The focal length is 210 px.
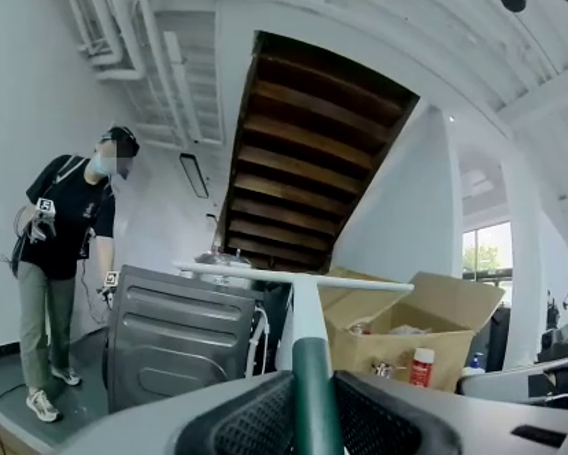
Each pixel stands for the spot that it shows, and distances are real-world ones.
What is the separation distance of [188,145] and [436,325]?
298.3 cm

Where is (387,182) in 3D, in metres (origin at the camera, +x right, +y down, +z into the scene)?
(0.960, -0.453, 1.831)

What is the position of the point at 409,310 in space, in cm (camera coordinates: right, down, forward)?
(67.1, 42.7, 91.8)

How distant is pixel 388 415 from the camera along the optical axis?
45 mm

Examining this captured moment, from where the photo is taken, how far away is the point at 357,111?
1632mm

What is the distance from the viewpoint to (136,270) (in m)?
0.66

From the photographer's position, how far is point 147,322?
23.82 inches

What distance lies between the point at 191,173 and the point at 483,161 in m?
3.65

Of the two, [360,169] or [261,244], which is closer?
[360,169]

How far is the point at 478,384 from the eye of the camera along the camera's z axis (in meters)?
0.10

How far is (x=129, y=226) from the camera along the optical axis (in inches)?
94.73

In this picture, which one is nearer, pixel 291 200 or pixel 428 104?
pixel 428 104

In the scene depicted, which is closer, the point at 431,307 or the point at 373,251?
the point at 431,307

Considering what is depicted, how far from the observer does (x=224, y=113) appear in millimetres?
1950

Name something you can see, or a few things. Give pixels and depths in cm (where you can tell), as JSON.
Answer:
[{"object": "green handle", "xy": [317, 422], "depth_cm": 6.4}, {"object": "blade", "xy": [299, 281]}]

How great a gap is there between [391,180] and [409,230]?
2.069 ft

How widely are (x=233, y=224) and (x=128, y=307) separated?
1.85 metres

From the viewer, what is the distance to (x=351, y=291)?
74.5 cm
